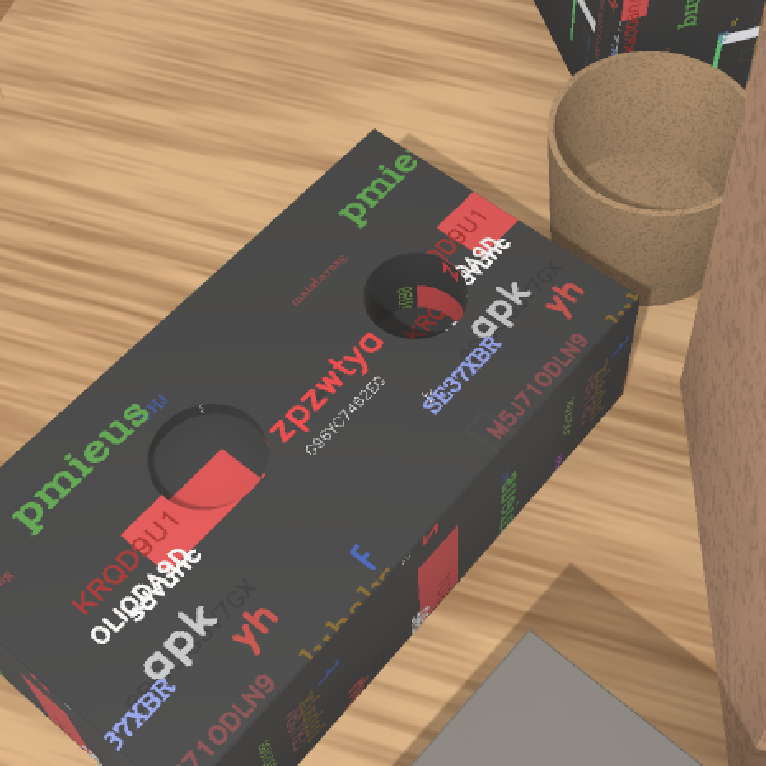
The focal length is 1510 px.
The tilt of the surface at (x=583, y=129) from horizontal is 86 deg.
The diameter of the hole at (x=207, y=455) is 3 cm.
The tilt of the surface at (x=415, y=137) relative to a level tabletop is 0 deg.
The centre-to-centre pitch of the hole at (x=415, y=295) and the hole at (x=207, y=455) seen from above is 7 cm.
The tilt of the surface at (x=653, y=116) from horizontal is 86 deg.
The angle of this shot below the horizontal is 58 deg.
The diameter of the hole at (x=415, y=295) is 3 cm.
